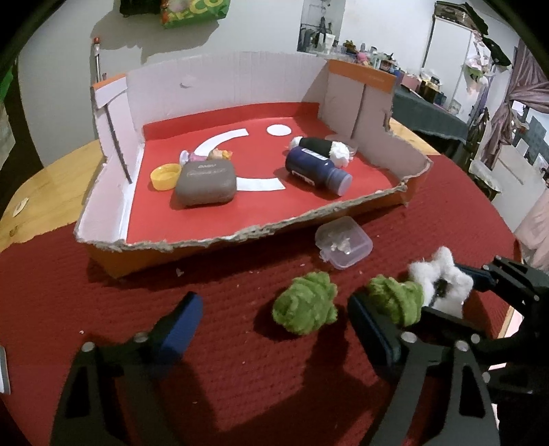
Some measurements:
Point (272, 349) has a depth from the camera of 0.104 metres.
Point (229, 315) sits 0.114 metres from the camera.
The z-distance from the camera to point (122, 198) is 0.152 metres.
